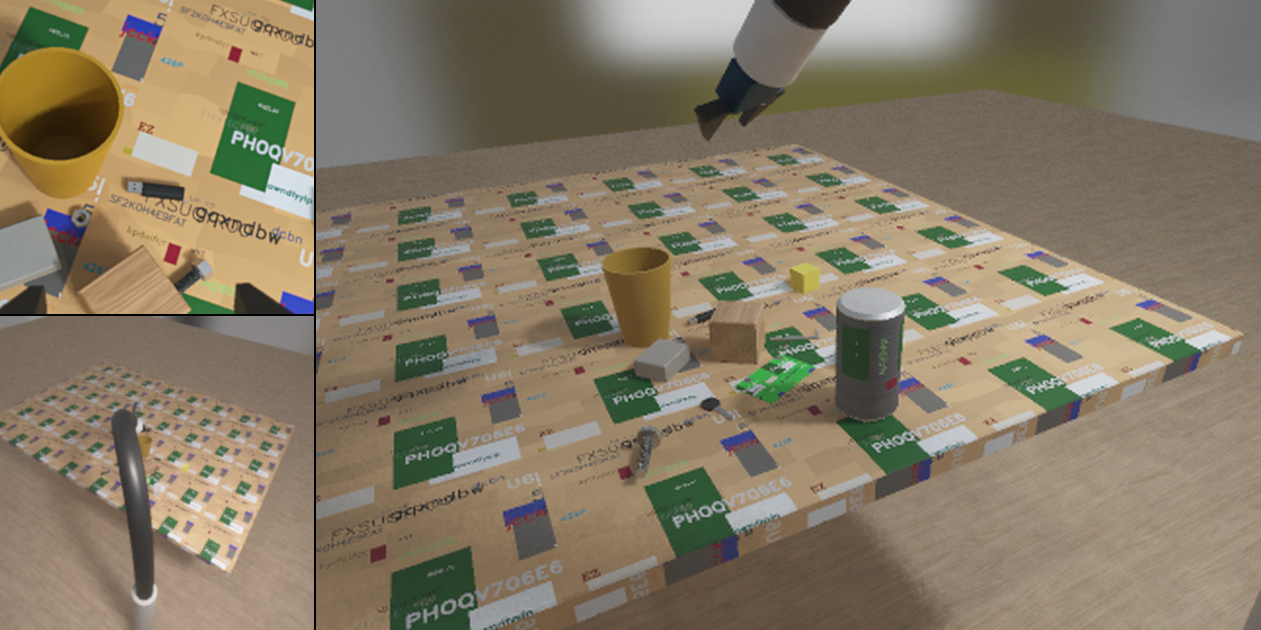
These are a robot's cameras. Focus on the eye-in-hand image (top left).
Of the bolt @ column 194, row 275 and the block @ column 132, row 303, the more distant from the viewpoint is the bolt.
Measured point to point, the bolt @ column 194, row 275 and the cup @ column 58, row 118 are 0.161 m apart.
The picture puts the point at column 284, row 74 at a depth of 0.477 m.
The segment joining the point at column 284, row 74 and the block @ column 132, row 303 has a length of 0.267 m.
